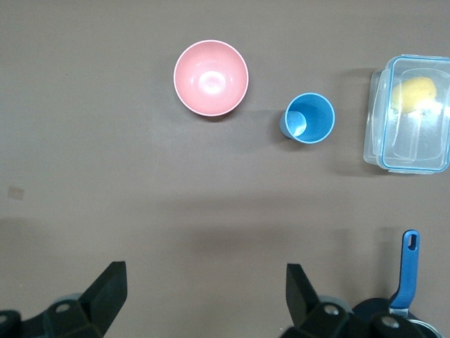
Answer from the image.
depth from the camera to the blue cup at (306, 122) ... 54.5 centimeters
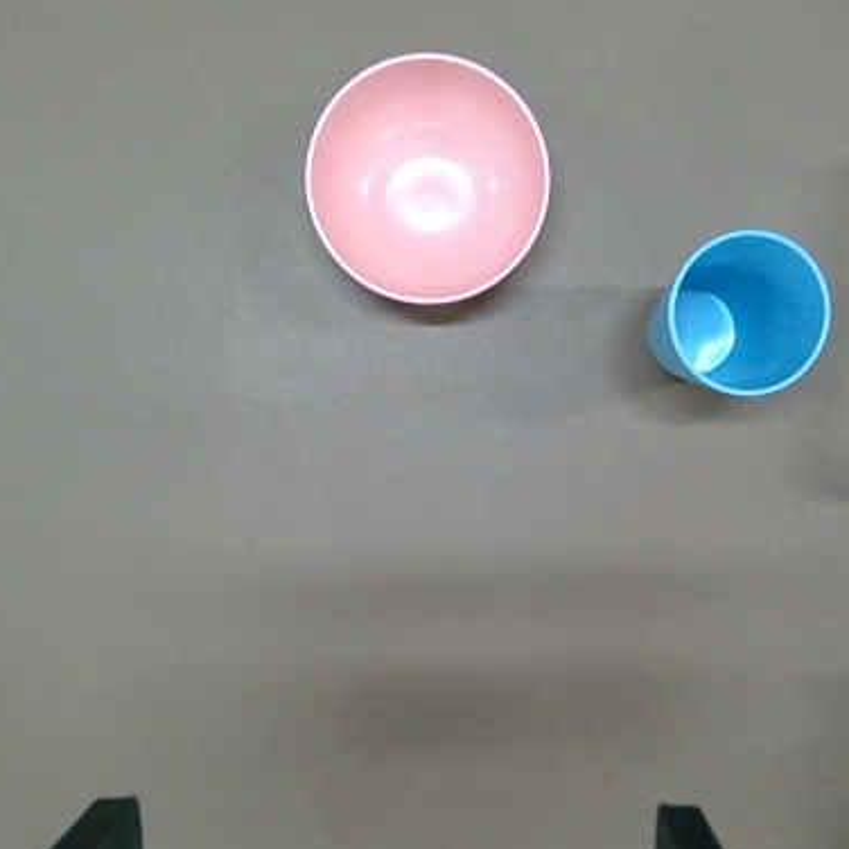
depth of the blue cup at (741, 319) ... 52.8 centimeters
